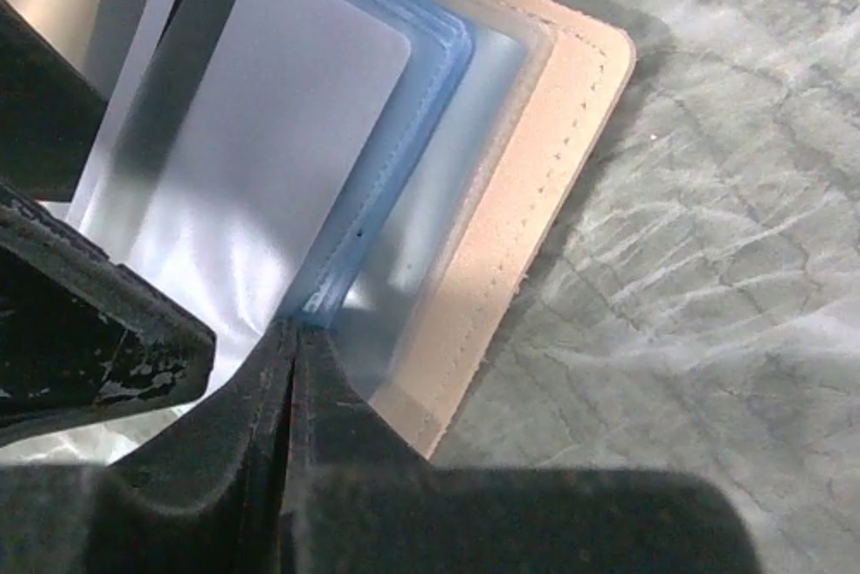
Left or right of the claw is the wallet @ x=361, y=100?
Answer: With the gripper as reference, the wallet @ x=361, y=100 sits to the right.
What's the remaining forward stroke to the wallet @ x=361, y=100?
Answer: Moving straight along its axis, the tool tip reaches the level of the wallet @ x=361, y=100 after 2.5 centimetres.
